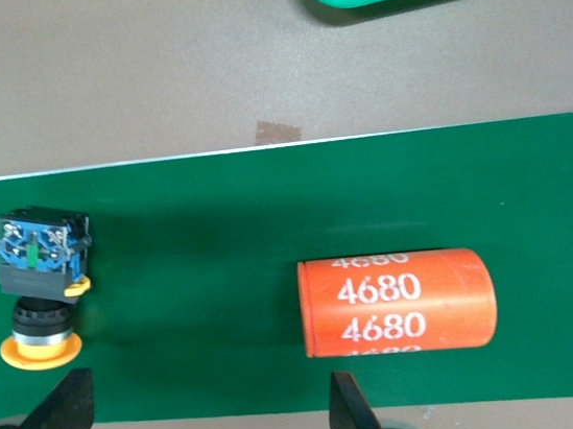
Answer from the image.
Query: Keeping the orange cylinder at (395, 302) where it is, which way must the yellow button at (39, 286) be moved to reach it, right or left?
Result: right
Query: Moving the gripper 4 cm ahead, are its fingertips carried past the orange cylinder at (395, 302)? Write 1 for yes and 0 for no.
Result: 1
